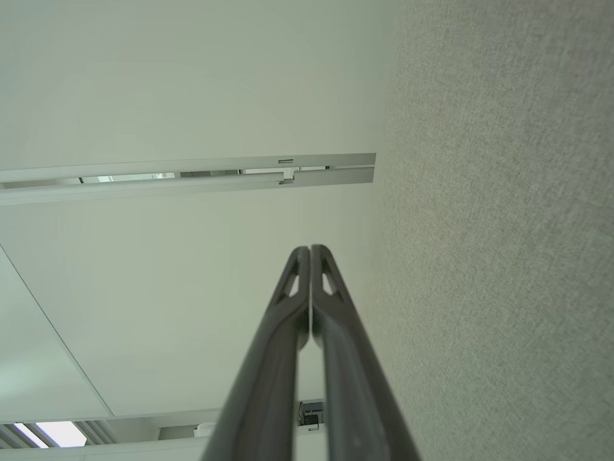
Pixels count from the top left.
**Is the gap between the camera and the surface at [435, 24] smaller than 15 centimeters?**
No.

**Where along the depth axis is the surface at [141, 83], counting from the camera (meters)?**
0.64

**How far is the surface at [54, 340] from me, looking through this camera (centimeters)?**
98

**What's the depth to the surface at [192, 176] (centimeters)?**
76

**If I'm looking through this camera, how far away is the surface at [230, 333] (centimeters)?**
105

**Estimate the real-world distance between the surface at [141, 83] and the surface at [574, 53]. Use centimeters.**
72

